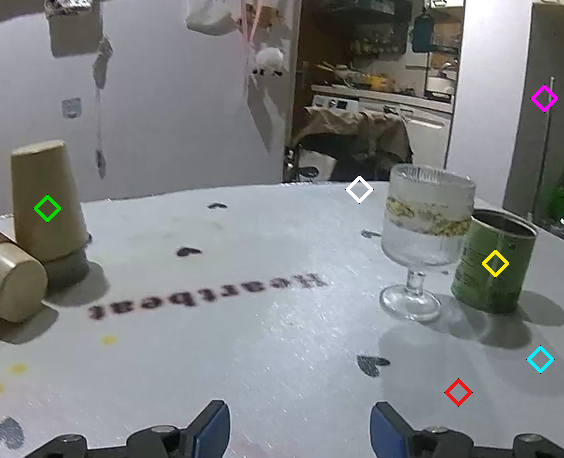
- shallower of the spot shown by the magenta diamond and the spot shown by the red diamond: The spot shown by the red diamond.
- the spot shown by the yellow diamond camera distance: 13.7 in.
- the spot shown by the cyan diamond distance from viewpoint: 11.5 in.
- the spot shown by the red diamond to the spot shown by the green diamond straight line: 14.3 in.
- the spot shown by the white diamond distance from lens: 29.7 in.
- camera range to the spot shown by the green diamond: 13.5 in.
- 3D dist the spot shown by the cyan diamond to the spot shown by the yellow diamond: 3.7 in.
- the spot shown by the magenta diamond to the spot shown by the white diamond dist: 57.2 in.
